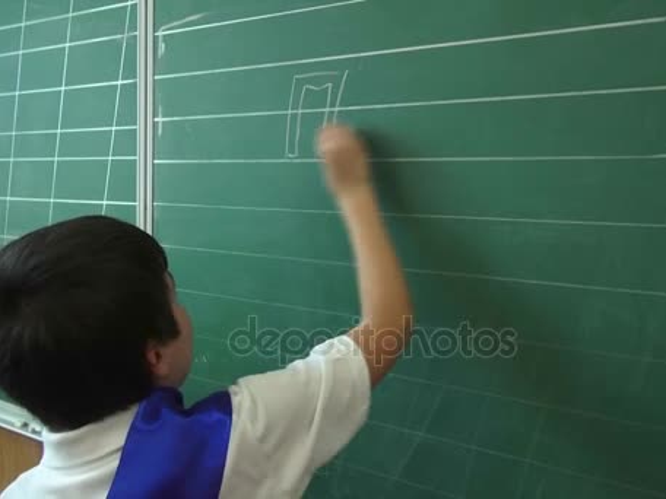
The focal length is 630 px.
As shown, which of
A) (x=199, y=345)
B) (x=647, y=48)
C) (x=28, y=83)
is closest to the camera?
(x=647, y=48)

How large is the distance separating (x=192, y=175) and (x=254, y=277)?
25 cm

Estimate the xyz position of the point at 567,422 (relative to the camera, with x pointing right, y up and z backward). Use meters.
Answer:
(0.34, -0.25, -0.88)

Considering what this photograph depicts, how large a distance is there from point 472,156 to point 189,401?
2.64 feet

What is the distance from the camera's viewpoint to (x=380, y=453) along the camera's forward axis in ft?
3.50

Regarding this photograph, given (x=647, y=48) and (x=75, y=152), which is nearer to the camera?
(x=647, y=48)

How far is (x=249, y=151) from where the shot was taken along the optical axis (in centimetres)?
117

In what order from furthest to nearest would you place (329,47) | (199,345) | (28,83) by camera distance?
(28,83), (199,345), (329,47)

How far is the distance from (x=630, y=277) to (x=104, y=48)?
46.0 inches

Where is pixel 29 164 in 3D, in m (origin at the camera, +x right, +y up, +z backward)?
(-0.74, 0.21, -1.59)

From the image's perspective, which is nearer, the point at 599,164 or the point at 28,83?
the point at 599,164

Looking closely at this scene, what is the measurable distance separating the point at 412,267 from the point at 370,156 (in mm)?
193

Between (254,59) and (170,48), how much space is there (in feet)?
0.78

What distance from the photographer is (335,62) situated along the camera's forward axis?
1.05m

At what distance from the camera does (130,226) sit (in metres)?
0.84

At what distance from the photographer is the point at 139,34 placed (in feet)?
4.36

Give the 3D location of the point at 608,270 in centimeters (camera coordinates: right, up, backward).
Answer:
(37, -3, -83)

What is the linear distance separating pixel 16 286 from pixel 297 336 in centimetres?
51

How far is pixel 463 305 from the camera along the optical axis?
96 cm

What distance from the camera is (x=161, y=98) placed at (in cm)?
130

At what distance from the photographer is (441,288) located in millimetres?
977

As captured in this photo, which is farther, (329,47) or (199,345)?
(199,345)

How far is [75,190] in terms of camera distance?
1487 millimetres
